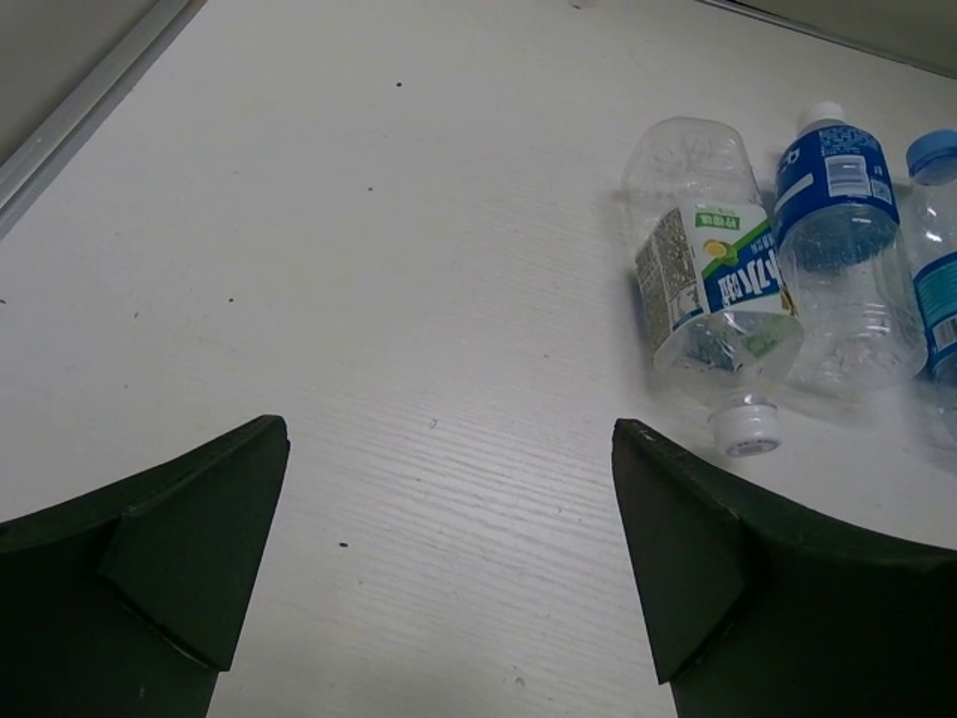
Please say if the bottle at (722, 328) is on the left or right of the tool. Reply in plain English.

Right, no doubt.

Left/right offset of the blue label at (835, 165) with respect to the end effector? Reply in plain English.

223 millimetres right, more or less.

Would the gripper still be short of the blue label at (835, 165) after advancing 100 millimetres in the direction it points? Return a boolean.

true

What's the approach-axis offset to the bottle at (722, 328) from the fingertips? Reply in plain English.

111 millimetres forward.

